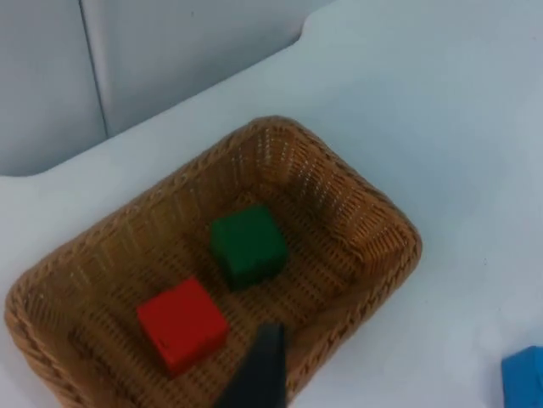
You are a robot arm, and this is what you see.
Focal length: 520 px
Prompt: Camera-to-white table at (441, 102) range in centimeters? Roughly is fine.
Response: about 62 cm

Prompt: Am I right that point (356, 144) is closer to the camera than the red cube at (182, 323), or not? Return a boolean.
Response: false

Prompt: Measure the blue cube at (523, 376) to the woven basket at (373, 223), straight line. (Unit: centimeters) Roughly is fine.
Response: about 17 cm

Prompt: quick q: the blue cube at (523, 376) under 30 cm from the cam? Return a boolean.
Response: false

